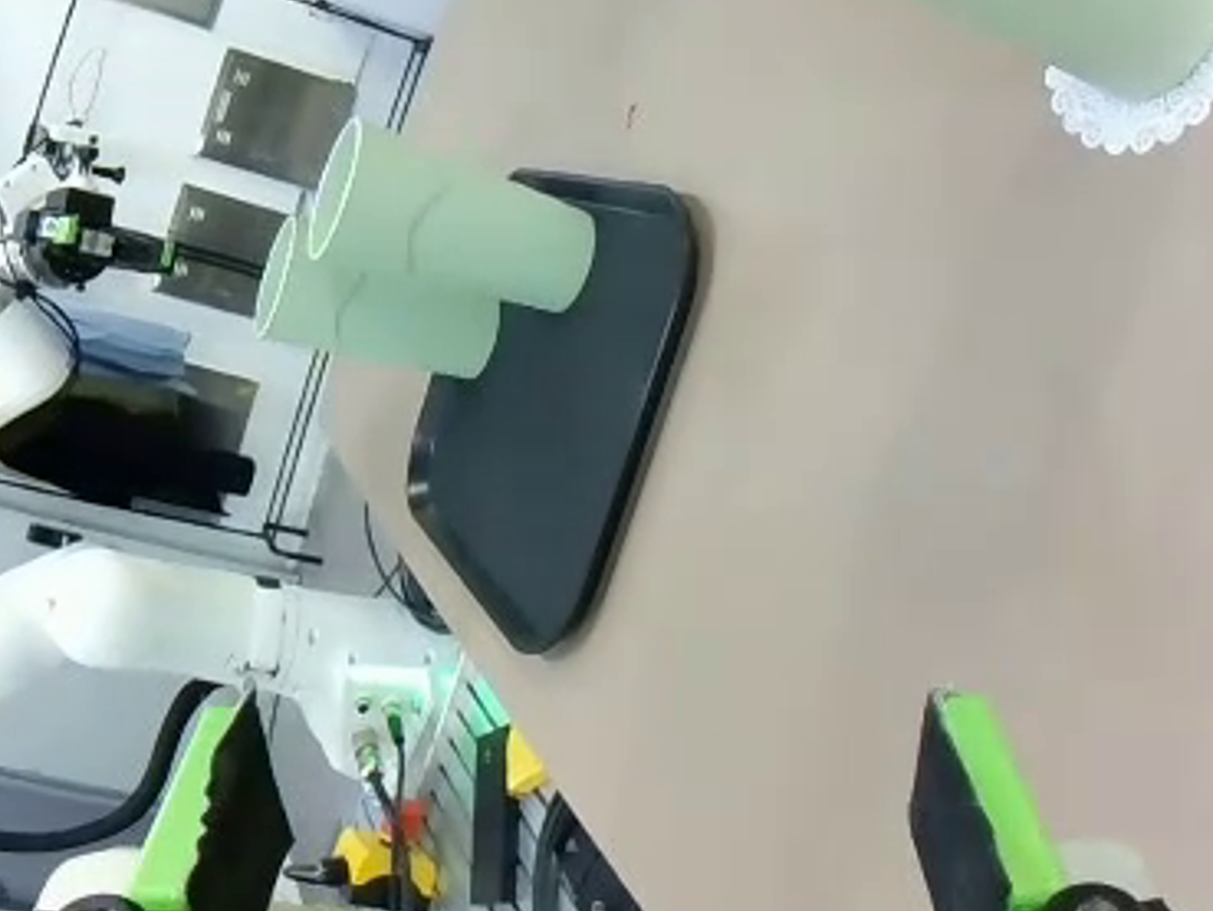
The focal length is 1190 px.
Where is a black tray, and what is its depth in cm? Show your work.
Pixel: (534, 448)
Endpoints: (477, 600), (622, 181)
Size in the image = sqrt((622 - 477)^2 + (600 - 181)^2) = 443 px
True size: about 26.5 cm
Distance from the camera = focal length * true size / size in the image = 1190 * 26.5 / 443 = 71.2 cm
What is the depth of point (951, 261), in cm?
42.8
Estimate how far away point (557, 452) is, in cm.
68.7
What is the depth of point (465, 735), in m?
1.085
